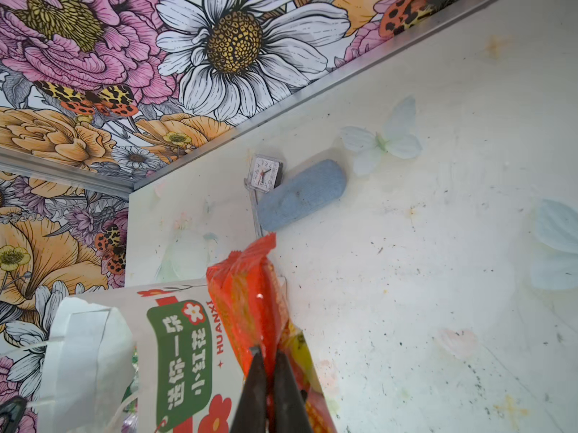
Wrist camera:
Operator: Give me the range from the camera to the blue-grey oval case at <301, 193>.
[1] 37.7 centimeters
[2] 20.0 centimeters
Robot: 1
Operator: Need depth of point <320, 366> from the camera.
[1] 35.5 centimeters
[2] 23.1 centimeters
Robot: 1
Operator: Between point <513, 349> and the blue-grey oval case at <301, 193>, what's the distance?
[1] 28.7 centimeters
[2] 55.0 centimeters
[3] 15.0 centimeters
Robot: 1
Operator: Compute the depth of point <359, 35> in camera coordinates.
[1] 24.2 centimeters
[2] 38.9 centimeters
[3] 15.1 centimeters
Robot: 2
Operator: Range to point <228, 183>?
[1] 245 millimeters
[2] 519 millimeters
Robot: 2
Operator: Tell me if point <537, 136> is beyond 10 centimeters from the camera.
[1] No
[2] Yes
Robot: 2
